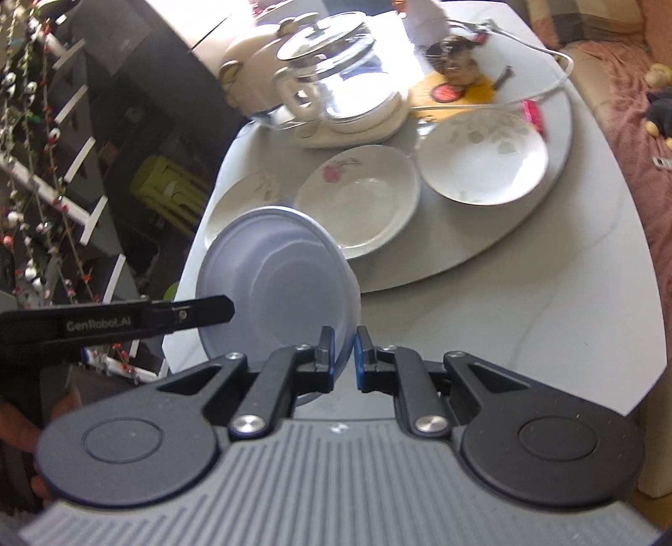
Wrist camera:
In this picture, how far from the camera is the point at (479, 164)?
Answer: about 0.396m
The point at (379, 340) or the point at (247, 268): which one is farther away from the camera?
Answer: the point at (379, 340)
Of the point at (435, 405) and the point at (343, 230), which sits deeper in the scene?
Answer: the point at (343, 230)
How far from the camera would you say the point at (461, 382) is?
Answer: about 0.074m
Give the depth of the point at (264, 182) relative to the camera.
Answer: about 0.560m
